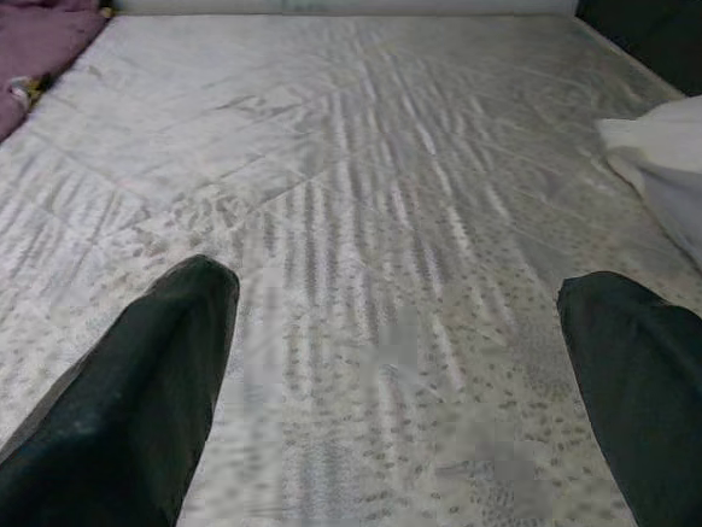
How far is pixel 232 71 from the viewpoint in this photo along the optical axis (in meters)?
1.024

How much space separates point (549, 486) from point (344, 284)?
11.52 inches

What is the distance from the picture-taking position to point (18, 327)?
0.529m

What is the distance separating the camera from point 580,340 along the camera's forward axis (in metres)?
0.096

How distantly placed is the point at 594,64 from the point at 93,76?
107.7 centimetres

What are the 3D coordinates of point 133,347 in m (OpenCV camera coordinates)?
(-0.029, 0.011, 0.067)

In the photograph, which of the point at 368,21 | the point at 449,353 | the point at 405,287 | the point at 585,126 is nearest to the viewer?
the point at 449,353

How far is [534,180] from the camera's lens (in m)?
0.756

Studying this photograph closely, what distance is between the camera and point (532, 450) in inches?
17.02

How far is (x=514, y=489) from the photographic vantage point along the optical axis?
407mm

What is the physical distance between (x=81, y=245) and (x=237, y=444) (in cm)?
35.6

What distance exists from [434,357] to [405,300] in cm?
8.2

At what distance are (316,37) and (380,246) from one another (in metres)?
0.770

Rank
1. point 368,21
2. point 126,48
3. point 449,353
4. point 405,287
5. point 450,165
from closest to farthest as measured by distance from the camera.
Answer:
point 449,353 < point 405,287 < point 450,165 < point 126,48 < point 368,21

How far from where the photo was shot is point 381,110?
0.911 meters

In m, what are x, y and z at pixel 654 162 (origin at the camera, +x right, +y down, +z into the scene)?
(0.420, -0.140, 0.672)

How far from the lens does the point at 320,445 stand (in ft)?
1.422

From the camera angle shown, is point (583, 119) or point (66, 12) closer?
point (583, 119)

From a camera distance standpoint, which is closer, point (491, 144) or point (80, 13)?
point (491, 144)

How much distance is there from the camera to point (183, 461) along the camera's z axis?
3.04 inches

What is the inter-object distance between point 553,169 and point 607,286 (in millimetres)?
761

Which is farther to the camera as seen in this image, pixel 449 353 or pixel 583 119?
pixel 583 119

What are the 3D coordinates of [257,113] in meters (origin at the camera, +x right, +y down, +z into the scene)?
(-0.168, -0.268, 0.886)
